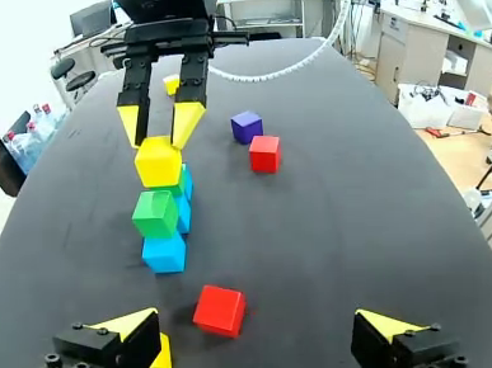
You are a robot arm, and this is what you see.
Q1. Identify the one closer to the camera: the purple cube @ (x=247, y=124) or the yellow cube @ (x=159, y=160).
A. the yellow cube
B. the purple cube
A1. A. the yellow cube

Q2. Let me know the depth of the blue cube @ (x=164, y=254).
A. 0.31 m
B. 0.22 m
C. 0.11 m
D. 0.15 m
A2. B. 0.22 m

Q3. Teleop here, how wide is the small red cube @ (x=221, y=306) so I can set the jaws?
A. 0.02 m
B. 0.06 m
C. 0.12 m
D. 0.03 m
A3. D. 0.03 m

